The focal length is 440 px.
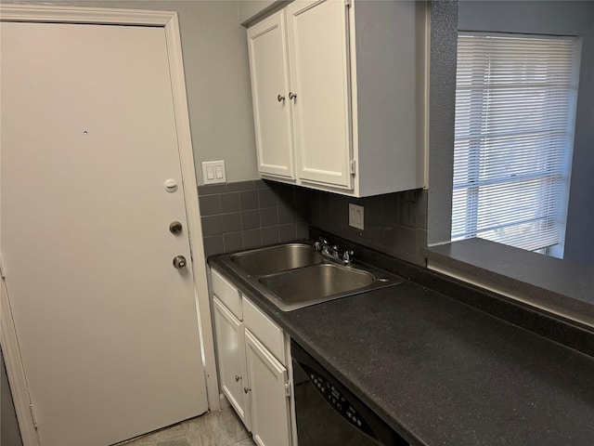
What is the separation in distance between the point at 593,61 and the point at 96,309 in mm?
3823

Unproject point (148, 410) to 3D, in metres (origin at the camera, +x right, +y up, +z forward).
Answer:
(-0.79, -0.99, 2.34)

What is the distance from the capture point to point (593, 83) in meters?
3.38

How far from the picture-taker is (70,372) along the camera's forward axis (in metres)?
2.14

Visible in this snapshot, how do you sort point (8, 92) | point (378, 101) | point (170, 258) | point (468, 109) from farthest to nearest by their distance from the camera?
point (468, 109)
point (170, 258)
point (8, 92)
point (378, 101)

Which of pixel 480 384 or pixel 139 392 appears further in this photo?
pixel 139 392

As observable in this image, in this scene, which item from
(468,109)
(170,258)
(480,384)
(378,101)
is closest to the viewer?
(480,384)

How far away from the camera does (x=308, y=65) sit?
5.49 ft

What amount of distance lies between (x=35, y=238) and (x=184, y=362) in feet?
3.18

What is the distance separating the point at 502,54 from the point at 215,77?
2.12 m

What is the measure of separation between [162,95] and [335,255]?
112 centimetres

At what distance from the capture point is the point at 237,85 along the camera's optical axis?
221cm

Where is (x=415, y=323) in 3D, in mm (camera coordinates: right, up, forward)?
(387, -329, 1441)

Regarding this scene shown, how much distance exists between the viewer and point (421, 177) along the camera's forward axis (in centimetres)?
167

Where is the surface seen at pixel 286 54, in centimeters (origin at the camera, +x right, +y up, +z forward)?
(-4, 69, 182)

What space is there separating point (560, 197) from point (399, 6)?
2749 millimetres

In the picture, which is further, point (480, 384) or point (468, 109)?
point (468, 109)

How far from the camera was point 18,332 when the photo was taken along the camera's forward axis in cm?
202

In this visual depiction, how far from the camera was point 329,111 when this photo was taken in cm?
160

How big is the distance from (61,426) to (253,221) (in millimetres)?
1391

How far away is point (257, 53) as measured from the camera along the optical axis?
209 cm

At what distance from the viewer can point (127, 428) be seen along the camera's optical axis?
91.2 inches

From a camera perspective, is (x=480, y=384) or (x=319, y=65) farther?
(x=319, y=65)
